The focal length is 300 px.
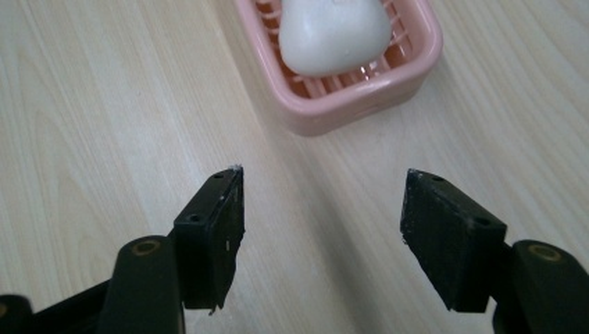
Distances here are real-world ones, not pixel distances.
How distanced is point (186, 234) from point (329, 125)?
0.346 ft

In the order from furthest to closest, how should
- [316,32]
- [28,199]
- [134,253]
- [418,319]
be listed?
1. [28,199]
2. [418,319]
3. [316,32]
4. [134,253]

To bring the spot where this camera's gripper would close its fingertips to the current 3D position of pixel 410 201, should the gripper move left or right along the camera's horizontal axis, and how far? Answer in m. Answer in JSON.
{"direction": "right", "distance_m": 0.027}

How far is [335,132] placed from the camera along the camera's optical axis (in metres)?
0.17

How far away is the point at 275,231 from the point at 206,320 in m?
0.06

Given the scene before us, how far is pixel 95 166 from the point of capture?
6.82 inches

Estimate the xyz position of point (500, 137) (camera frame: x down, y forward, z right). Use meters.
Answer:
(-0.016, 0.163, 0.112)

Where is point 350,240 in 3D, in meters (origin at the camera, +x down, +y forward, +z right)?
(0.039, 0.159, 0.030)

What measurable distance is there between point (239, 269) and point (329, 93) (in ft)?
0.34

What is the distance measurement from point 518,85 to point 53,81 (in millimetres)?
272

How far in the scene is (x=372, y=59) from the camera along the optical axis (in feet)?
0.44

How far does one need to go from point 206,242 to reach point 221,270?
1.1 cm

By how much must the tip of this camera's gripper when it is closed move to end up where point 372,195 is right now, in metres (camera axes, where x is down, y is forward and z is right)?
(0.009, 0.049, 0.033)

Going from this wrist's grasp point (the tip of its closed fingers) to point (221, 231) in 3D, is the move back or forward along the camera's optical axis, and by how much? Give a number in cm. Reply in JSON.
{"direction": "back", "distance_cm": 3.8}

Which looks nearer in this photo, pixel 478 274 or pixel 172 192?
pixel 478 274

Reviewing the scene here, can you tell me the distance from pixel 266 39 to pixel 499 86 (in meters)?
0.13

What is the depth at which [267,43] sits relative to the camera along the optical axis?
14.3 centimetres

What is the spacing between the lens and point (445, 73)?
16.9cm

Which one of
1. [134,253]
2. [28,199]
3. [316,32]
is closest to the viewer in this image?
[134,253]

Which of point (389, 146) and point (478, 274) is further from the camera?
point (389, 146)

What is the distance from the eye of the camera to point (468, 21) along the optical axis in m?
0.17

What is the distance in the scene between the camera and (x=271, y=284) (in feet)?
0.52

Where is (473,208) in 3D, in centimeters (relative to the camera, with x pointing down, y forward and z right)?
(1.0, 7.3, 4.4)

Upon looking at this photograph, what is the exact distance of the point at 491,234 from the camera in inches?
2.62

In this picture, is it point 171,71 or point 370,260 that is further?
point 171,71

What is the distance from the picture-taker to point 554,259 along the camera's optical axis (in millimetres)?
62

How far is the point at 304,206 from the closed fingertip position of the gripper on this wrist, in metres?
0.05
